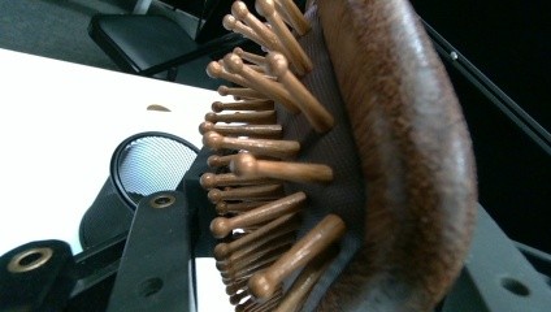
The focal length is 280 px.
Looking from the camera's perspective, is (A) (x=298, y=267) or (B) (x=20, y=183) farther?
(B) (x=20, y=183)

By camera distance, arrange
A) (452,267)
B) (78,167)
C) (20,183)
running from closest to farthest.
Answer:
(452,267)
(20,183)
(78,167)

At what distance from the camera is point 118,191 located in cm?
18.6

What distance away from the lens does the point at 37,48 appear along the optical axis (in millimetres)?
1157

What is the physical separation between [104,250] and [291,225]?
0.167 feet

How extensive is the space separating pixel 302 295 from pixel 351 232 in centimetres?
2.0

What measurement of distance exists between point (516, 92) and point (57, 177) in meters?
1.166

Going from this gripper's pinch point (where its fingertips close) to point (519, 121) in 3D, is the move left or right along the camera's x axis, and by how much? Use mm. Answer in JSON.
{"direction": "right", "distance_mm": 731}

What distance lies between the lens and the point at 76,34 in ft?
4.446

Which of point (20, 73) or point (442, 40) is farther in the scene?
point (442, 40)

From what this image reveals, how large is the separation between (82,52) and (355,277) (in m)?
1.632

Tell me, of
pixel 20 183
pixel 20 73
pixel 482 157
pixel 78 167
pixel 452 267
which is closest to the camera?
pixel 452 267

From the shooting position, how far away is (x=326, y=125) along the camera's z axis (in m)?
0.069

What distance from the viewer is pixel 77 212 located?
0.828ft

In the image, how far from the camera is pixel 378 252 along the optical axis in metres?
0.054

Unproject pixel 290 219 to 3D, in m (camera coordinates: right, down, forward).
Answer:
(0.004, 0.018, 0.080)

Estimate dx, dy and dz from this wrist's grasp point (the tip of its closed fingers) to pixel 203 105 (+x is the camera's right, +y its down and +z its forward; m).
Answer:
(-0.143, -0.094, 0.408)

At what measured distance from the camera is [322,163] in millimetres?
70

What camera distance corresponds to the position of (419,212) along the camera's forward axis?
0.158ft

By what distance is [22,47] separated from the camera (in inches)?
44.00

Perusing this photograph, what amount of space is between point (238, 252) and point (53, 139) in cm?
29.2

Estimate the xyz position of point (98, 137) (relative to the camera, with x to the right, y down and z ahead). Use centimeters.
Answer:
(-19.9, -2.1, 31.4)

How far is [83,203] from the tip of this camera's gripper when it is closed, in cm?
24.4

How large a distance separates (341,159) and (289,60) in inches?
1.34

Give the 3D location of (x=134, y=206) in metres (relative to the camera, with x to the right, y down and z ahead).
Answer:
(-0.093, 0.033, 0.185)

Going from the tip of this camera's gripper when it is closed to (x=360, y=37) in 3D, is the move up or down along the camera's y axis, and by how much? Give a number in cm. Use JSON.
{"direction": "up", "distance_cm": 2.6}
